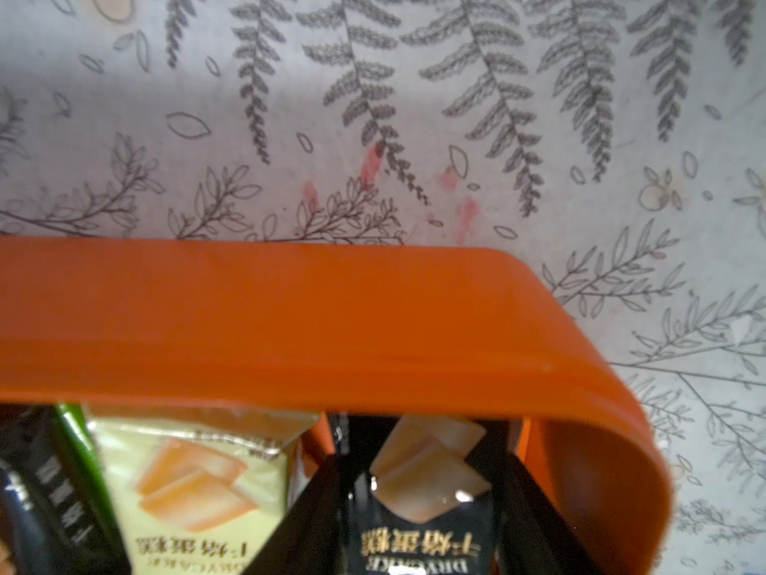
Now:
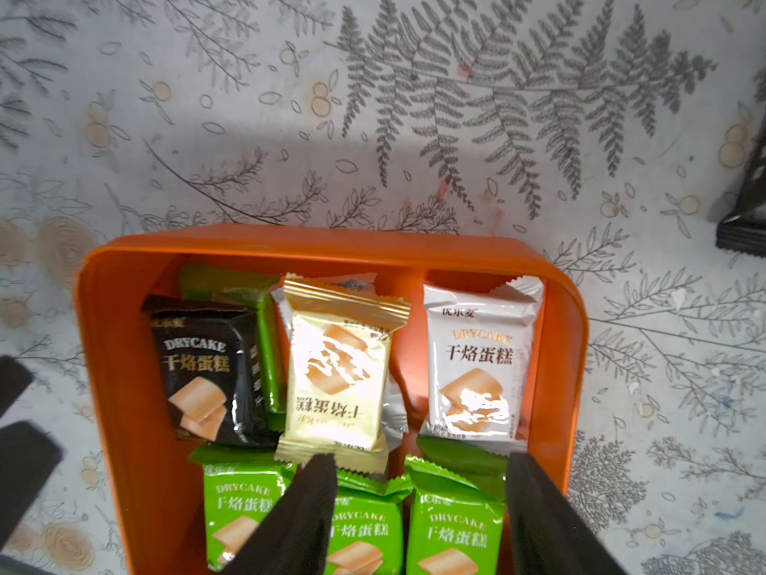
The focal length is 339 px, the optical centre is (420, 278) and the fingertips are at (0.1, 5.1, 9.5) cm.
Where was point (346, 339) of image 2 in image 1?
[205, 458]
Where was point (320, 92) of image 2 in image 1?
out of view
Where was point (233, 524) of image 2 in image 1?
out of view
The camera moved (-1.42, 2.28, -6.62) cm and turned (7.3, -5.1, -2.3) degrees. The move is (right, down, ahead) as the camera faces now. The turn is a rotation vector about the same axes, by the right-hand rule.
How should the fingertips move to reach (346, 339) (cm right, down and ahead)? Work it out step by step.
Match in image 1: (205, 458)
Lens distortion: small
Without the rotation = (205, 458) rotated by (-7.3, 5.1, 2.3) degrees = (223, 497)
Parallax in y = 497 - 339 = 158 px
Pixels from centre = 497 - 278 = 219 px
Depth = (focal length * move down - pixels from centre * move ahead) / parallax = (339 * 2.28 - 219 * (-6.62)) / 158 = (772.92 - (-1449.78)) / 158 = 2222.7 / 158 = 14.1 cm
Right of the camera ~ -3.1 cm
Down from the camera ~ 2.3 cm
From the fingertips = (right, down, depth) - fingertips = (-3.1, 2.3, 14.1) - (0.1, 5.1, 9.5) = (-3.2, -2.8, 4.6) cm
Would the fingertips close on that exact spot? no
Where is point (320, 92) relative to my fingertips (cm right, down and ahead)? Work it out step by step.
Match in image 1: out of view, so can't triangulate
Depth ~ 15.3 cm
Right of the camera ~ -4.5 cm
Down from the camera ~ -7.8 cm
From the fingertips = (right, down, depth) - fingertips = (-4.5, -7.8, 15.3) - (0.1, 5.1, 9.5) = (-4.6, -12.9, 5.8) cm
Would the fingertips close on that exact spot? no
